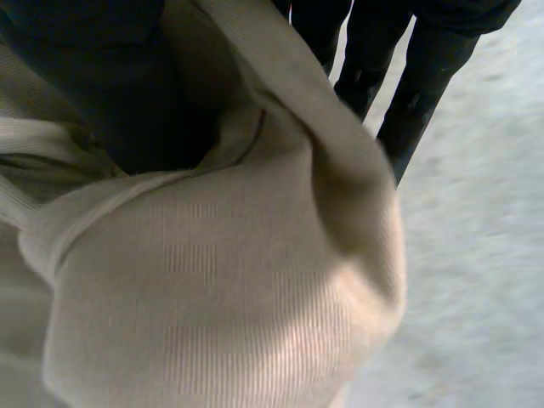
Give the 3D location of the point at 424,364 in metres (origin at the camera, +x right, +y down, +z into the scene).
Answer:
(0.233, 0.244, 0.497)

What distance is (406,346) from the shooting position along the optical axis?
1.662 feet

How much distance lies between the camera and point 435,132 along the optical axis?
552 mm

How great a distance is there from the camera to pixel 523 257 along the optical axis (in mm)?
491

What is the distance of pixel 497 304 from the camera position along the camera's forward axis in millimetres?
488

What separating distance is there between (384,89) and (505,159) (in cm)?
22.2

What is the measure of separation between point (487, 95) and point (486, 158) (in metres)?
0.11

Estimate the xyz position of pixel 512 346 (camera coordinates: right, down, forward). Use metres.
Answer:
(0.348, 0.208, 0.475)

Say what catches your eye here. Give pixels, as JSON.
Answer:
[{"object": "beige cloth", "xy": [229, 280]}]

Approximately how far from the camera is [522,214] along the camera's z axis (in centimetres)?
50.1

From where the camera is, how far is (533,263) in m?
0.49

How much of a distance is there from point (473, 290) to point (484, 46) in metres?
0.40

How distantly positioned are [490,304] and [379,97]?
0.37 metres

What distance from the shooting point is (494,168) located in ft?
1.71

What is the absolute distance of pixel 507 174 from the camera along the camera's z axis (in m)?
0.52
